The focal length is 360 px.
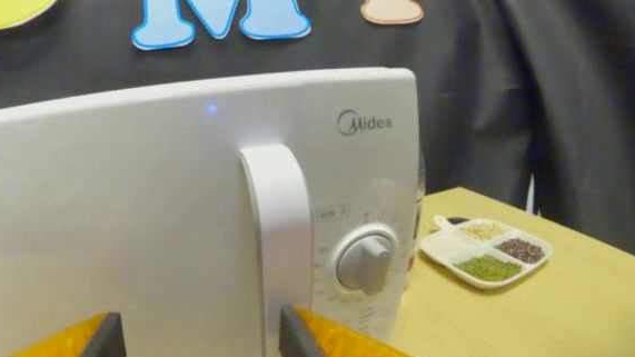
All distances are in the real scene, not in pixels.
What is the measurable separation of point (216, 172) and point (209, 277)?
65mm

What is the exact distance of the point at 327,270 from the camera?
0.208 meters

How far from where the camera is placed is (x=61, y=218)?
136 millimetres

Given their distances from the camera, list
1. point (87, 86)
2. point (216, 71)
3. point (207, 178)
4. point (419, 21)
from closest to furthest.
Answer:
1. point (207, 178)
2. point (87, 86)
3. point (216, 71)
4. point (419, 21)

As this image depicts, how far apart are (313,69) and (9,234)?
639 mm

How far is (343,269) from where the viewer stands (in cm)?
21.0

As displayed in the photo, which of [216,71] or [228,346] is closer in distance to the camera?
[228,346]

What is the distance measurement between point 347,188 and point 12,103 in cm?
58.9

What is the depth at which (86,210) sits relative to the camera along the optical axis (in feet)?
0.461

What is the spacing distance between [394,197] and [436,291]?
26.4 centimetres

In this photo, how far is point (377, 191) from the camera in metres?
0.208

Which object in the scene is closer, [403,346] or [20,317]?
[20,317]

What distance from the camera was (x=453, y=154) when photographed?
837mm

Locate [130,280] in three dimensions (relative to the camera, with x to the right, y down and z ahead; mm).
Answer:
(-92, 63, 159)

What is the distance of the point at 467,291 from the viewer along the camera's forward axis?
398 mm

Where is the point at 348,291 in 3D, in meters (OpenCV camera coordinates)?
(0.024, 0.082, 0.221)

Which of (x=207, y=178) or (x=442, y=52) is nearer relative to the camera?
(x=207, y=178)

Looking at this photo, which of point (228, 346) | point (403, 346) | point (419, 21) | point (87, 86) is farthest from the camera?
point (419, 21)

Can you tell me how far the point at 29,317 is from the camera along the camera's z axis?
0.139 m

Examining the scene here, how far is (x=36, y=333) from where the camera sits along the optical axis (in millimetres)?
142

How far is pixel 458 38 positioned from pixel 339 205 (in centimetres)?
83.7

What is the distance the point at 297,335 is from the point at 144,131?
121 mm

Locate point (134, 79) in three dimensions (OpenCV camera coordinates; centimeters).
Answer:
(-31.1, -19.8, 53.4)
